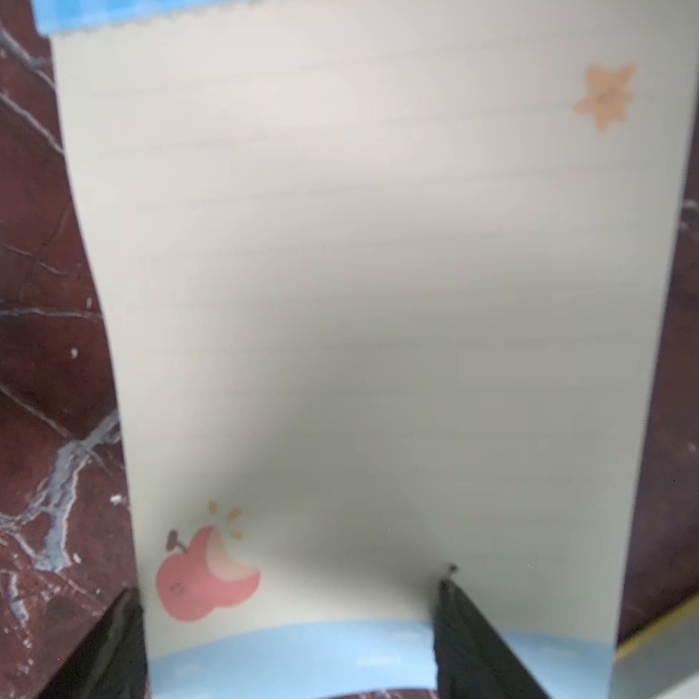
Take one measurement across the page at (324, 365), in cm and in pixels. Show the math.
True size ≈ 10.6 cm
Endpoints: (119, 398), (661, 313)
Size in the image = √((661 − 119)² + (398 − 313)²) = 549 px
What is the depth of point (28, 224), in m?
0.10
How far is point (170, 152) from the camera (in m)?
0.08
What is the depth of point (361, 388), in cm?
8.9
